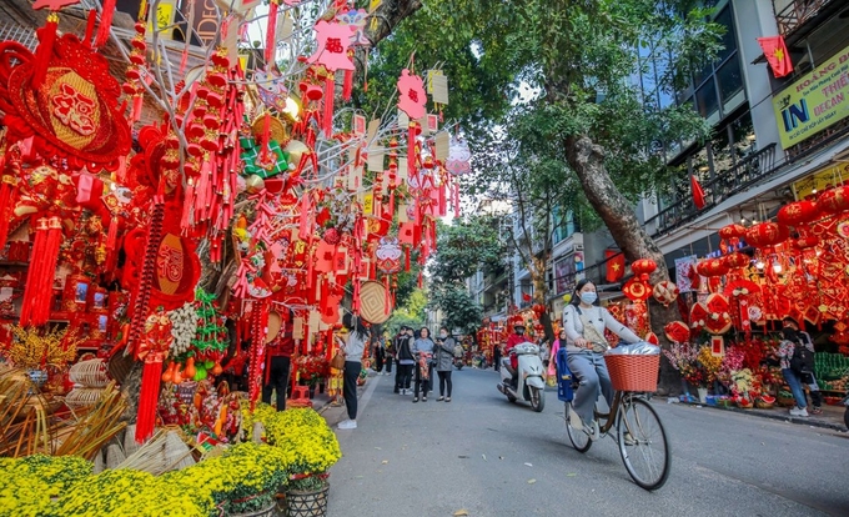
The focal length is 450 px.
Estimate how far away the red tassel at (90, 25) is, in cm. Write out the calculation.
Opposite edges: (93, 9), (86, 45)
True size ≈ 26.2 cm
Apparent size = sqrt((93 - 86)^2 + (45 - 9)^2) = 37 px
Distance = focal length * true size / apparent size = 450 * 26.2 / 37 = 318.6 cm
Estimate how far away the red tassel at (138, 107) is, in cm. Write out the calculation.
Opposite edges: (139, 93), (134, 122)
True size ≈ 24.4 cm
Apparent size = sqrt((139 - 134)^2 + (122 - 93)^2) = 29 px
Distance = focal length * true size / apparent size = 450 * 24.4 / 29 = 378.6 cm
